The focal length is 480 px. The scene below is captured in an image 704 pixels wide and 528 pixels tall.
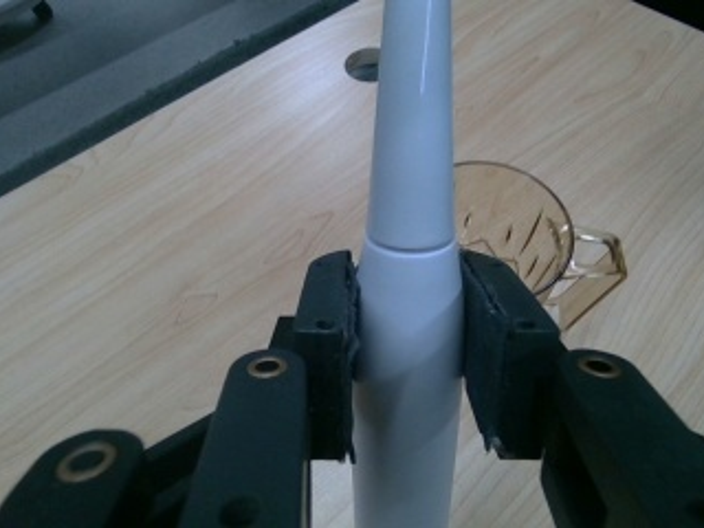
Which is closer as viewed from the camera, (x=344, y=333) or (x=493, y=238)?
(x=344, y=333)

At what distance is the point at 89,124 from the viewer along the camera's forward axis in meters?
1.304

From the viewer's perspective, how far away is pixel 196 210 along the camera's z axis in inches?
13.96

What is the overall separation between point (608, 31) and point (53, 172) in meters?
0.502

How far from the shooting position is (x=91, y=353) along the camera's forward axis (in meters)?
0.300

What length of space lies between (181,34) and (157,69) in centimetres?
17.2

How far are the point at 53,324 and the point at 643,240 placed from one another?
39.7cm

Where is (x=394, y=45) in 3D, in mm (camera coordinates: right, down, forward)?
(7, -36, 79)

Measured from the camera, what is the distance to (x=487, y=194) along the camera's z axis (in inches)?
9.78

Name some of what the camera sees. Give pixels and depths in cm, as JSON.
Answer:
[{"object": "cup", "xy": [504, 221], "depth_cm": 25.6}, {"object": "toothbrush", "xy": [410, 221], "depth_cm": 8.3}]

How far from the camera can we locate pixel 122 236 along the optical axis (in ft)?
1.134

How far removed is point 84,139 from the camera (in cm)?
128.5

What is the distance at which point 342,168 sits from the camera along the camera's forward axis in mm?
368

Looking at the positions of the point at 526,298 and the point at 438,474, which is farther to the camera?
the point at 438,474

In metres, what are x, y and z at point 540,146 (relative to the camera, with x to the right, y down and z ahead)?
(0.147, -0.092, 0.369)

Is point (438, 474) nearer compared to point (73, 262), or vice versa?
point (438, 474)

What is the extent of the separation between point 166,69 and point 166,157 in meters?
1.203

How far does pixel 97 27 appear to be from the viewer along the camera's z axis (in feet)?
5.031
